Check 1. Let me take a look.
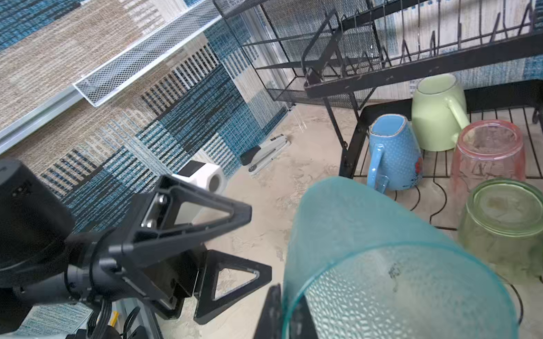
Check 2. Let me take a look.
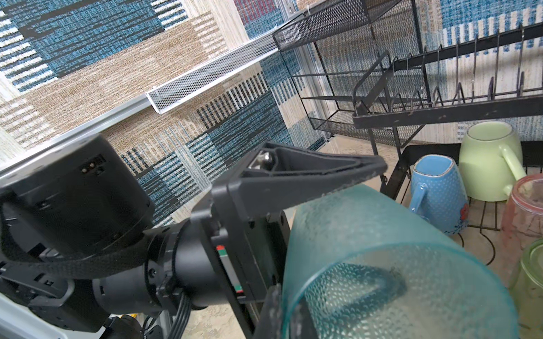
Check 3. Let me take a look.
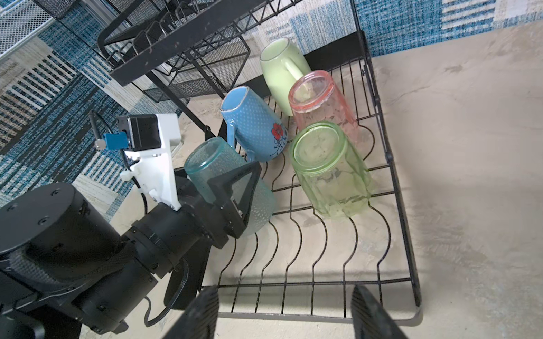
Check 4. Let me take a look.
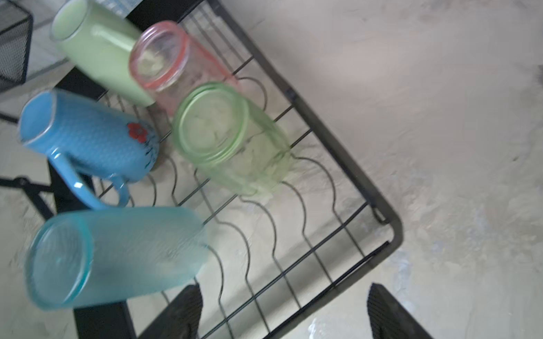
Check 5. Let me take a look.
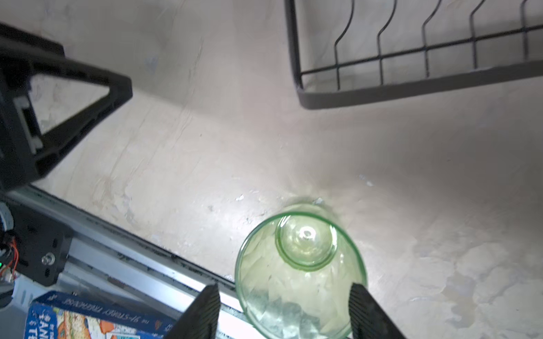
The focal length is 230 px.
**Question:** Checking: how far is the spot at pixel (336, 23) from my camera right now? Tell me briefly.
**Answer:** 221mm or so.

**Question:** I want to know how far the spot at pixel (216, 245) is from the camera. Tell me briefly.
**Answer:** 257mm or so.

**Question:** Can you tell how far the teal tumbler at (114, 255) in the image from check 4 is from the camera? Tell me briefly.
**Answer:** The camera is 171mm from the teal tumbler at (114, 255) in the image from check 4.

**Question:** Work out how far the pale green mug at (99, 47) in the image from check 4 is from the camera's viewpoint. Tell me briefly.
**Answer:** The depth is 269mm.

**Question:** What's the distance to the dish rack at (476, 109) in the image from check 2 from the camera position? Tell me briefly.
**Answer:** Close to 218mm.

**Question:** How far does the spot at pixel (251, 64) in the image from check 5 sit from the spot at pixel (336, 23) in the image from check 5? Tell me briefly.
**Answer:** roughly 91mm

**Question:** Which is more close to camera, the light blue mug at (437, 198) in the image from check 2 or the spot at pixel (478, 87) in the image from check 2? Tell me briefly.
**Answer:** The light blue mug at (437, 198) in the image from check 2 sits closer.

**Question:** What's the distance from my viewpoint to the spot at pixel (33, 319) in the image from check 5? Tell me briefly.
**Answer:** Approximately 269mm.

